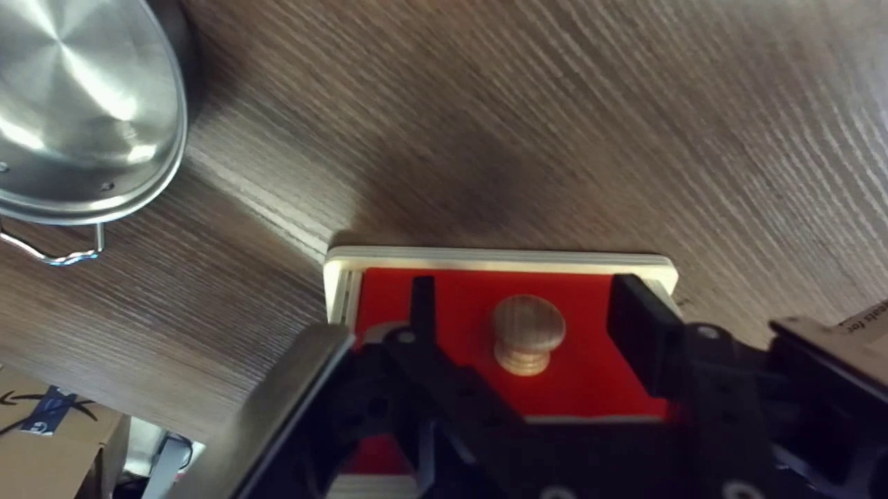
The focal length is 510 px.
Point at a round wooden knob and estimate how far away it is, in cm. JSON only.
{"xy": [528, 330], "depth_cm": 17.7}
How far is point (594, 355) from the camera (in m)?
0.183
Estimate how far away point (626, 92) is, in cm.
17.9
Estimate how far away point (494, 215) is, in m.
0.210
